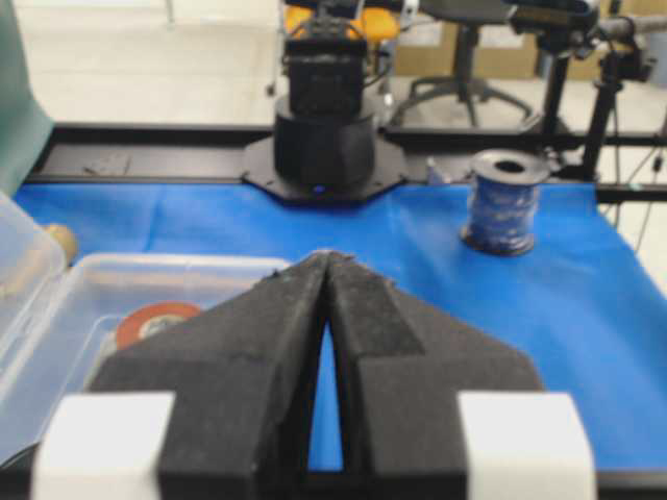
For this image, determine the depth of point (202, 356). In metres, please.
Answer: 0.094 metres
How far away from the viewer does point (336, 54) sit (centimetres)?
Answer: 69.2 centimetres
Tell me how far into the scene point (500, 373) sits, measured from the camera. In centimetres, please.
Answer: 8.9 centimetres
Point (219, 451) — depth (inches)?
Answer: 3.0 inches
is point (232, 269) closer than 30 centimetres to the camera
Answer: No
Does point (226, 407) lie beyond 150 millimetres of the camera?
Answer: No
